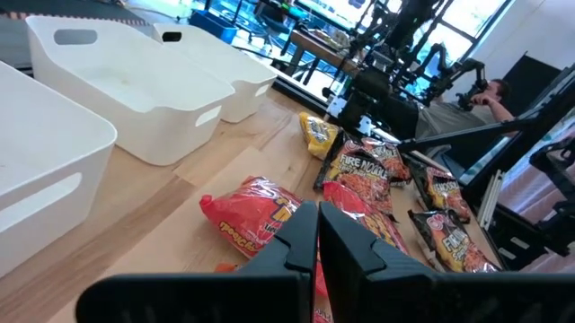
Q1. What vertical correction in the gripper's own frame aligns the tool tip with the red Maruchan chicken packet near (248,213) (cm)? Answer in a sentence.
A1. The TCP, moving up or down in gripper coordinates to center on the red Maruchan chicken packet near (248,213), needs to go 8.2 cm down.

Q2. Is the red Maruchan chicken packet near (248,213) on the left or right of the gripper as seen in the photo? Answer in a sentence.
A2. Aligning the TCP with the red Maruchan chicken packet near (248,213) requires a shift to the left.

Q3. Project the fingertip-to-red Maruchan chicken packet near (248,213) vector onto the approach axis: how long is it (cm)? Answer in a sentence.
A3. The axial distance from the jaws to the red Maruchan chicken packet near (248,213) is 14.5 cm.

